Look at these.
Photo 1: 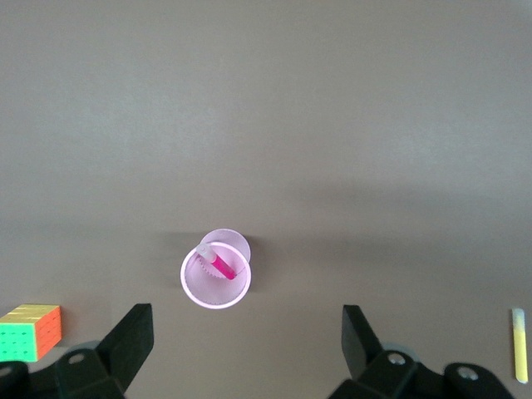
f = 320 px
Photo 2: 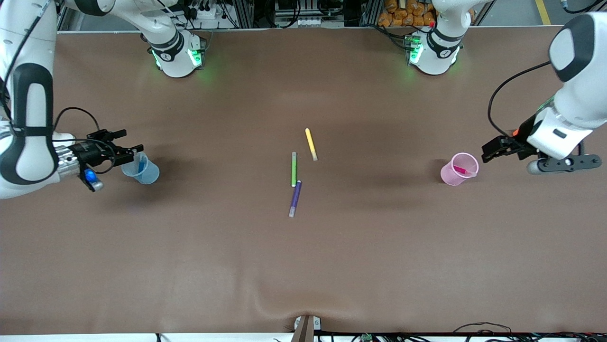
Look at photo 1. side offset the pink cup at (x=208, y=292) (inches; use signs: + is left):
3
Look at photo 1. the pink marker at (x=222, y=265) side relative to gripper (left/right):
left
